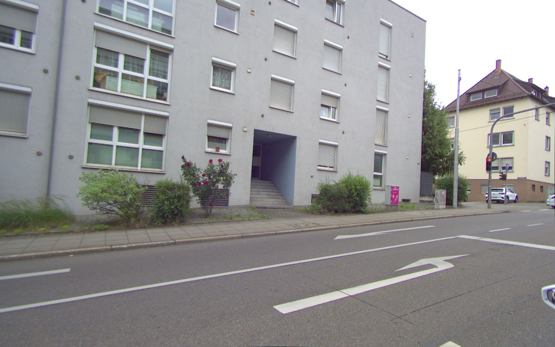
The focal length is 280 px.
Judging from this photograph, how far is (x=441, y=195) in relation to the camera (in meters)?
16.9

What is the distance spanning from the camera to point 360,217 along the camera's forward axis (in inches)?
456

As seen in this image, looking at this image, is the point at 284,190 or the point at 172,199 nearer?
the point at 172,199

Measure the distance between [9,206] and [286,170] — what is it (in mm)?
11167

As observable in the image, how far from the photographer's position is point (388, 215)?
12.3 metres

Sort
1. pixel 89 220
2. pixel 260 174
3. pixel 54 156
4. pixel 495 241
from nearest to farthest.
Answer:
pixel 495 241 → pixel 89 220 → pixel 54 156 → pixel 260 174

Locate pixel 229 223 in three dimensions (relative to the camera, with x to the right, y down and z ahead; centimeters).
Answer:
(-165, 153, 937)

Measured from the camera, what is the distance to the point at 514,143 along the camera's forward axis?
3182 cm

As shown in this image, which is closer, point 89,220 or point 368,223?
point 89,220

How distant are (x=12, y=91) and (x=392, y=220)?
47.0ft

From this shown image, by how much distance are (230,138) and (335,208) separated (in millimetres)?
5838

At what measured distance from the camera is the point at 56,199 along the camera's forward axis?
9868 millimetres

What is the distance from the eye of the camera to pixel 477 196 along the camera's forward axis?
34.7m

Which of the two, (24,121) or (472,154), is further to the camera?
(472,154)

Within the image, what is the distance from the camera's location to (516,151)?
104 ft

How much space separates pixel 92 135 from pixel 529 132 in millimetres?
40959

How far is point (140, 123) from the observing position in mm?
11335

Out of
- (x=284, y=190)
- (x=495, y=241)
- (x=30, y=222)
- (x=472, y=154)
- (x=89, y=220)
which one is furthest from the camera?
(x=472, y=154)

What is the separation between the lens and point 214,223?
936cm

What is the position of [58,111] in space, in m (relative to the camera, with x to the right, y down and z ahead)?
(-7.68, -2.14, 9.89)

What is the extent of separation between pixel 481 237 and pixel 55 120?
1391 centimetres

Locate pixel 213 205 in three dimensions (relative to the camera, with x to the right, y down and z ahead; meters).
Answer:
(-2.94, 1.29, 12.72)

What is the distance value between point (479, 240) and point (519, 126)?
33009mm
